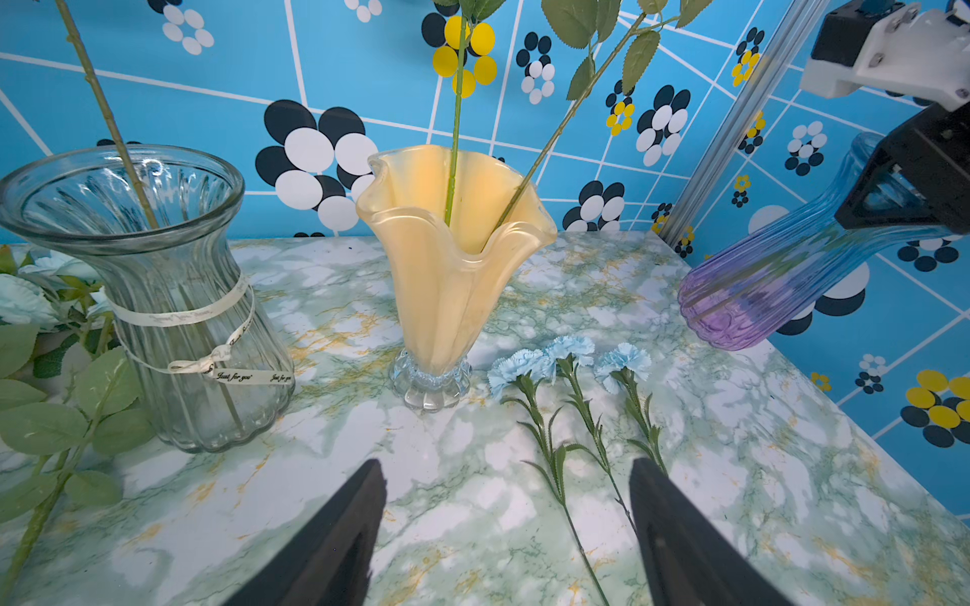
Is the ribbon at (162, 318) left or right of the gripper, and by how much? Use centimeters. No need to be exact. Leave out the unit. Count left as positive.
21
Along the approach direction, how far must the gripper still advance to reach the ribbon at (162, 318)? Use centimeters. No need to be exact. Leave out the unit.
11
